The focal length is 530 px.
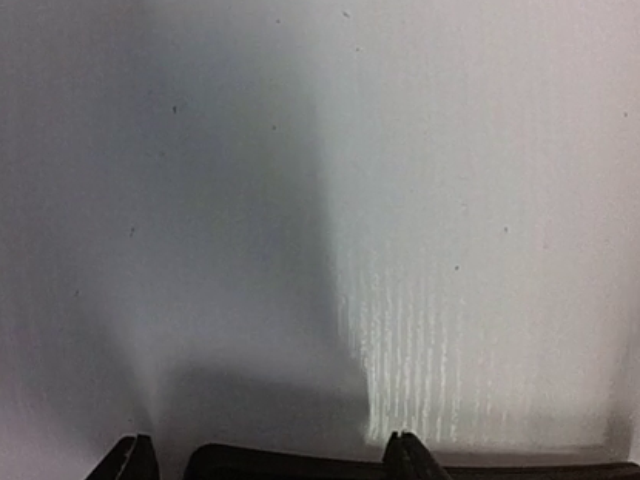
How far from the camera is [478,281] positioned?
0.388 feet

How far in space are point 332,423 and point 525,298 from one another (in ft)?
0.182

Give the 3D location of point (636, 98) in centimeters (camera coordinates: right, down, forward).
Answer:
(9.4, -3.9, 13.2)

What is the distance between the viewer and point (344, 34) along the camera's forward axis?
100 millimetres

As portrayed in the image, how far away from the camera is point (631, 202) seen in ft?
0.443

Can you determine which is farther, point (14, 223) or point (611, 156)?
point (611, 156)

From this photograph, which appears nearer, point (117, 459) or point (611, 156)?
point (117, 459)

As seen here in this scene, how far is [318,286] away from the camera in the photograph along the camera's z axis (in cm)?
10.5

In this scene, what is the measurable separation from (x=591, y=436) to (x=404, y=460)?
0.303ft

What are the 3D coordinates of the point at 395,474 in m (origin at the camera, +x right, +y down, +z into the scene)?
(0.015, 0.043, 0.091)

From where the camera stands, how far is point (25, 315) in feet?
0.283

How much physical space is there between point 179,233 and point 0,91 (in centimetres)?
4.3

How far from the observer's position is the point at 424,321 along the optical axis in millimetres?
114

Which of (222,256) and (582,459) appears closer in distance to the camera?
(222,256)

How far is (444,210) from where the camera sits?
4.43 inches

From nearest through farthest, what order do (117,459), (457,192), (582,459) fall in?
1. (117,459)
2. (457,192)
3. (582,459)

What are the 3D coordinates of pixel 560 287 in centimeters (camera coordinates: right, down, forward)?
(6.3, 1.3, 12.8)

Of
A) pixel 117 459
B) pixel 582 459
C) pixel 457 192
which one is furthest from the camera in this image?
pixel 582 459

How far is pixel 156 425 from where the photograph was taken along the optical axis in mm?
97

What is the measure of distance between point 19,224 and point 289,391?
6.2 cm

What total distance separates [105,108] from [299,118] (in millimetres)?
37

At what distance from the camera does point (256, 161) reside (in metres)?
0.097

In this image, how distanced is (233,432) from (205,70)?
2.84 inches
